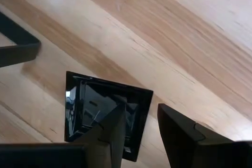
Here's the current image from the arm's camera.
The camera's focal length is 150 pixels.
To face the dark tray leg located at (5, 51) head-on, the hand should translate 8.8 cm to the left and 4.1 cm up.
Centering the claw on the square mini plate located at (98, 109) means moving it 3.7 cm to the left and 1.2 cm down.
